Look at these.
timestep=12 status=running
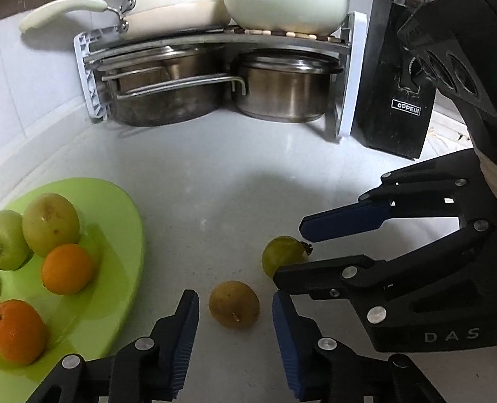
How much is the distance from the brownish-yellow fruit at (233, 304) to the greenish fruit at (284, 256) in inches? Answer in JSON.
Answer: {"value_in": 1.7}
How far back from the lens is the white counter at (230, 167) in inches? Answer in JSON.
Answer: {"value_in": 9.9}
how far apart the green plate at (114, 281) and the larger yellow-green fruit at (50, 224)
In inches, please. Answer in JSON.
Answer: {"value_in": 2.5}
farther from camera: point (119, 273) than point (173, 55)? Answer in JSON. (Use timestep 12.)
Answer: {"value": false}
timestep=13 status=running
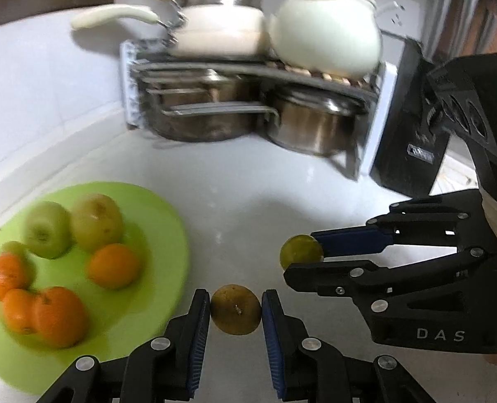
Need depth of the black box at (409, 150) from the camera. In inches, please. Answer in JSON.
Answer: {"value_in": 11.6}
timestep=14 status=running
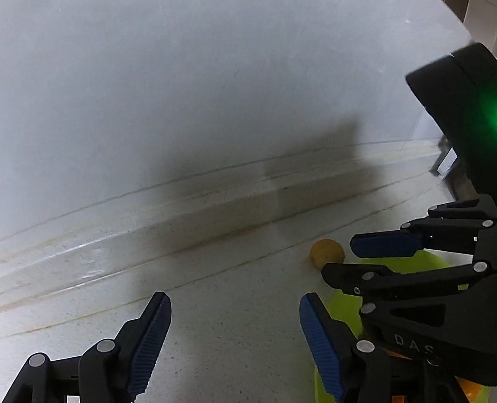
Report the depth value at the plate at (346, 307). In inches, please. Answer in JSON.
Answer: {"value_in": 6.4}
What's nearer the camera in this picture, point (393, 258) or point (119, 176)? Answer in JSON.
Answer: {"value": "point (119, 176)"}
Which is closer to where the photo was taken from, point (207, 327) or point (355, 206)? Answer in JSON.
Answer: {"value": "point (207, 327)"}
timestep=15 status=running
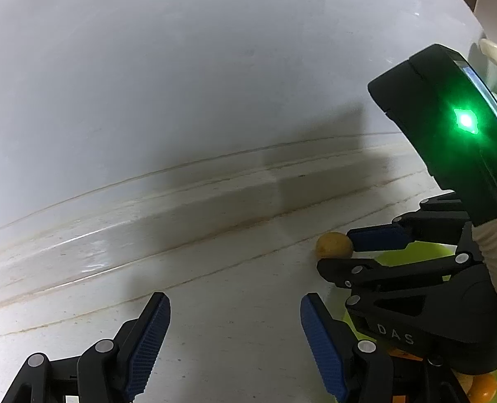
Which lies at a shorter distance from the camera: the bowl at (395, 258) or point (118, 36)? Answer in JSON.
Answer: {"value": "point (118, 36)"}
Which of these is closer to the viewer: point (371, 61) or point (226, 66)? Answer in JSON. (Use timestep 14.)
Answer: {"value": "point (226, 66)"}
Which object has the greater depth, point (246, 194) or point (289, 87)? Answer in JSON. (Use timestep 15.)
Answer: {"value": "point (246, 194)"}
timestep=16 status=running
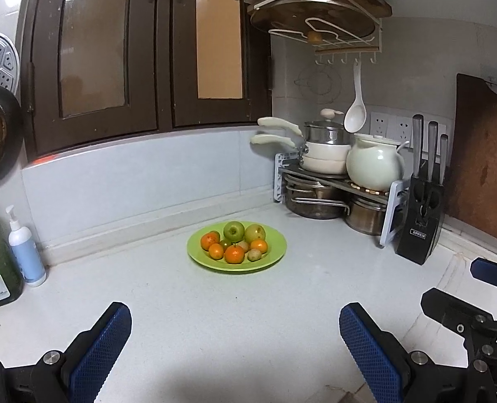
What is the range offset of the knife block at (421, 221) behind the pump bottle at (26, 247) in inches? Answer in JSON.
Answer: {"value_in": 4.6}
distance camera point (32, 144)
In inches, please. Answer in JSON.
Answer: {"value_in": 17.2}
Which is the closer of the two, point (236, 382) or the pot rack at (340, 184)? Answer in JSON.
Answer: {"value": "point (236, 382)"}
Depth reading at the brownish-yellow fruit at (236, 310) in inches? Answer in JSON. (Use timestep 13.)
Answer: {"value_in": 4.4}
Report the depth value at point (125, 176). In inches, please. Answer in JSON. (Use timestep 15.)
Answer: {"value_in": 5.3}
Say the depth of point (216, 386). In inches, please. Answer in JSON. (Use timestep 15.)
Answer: {"value_in": 4.8}
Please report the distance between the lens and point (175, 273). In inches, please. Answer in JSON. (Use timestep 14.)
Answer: {"value_in": 7.3}
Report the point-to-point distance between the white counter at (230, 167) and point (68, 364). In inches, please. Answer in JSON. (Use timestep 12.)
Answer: {"value_in": 8.6}
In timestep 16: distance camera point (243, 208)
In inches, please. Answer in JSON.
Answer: {"value_in": 30.8}
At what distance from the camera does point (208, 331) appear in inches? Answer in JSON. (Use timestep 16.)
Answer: {"value_in": 13.2}
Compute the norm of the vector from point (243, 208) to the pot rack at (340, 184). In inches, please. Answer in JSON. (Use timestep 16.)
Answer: {"value_in": 12.0}
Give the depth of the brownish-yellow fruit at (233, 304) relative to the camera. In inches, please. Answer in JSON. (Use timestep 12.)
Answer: {"value_in": 4.6}
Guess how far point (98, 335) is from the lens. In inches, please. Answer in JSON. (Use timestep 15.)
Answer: {"value_in": 5.1}
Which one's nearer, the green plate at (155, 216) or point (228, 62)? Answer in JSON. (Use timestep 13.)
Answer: {"value": "green plate at (155, 216)"}
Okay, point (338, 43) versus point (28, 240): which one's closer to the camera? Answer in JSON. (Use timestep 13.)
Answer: {"value": "point (28, 240)"}
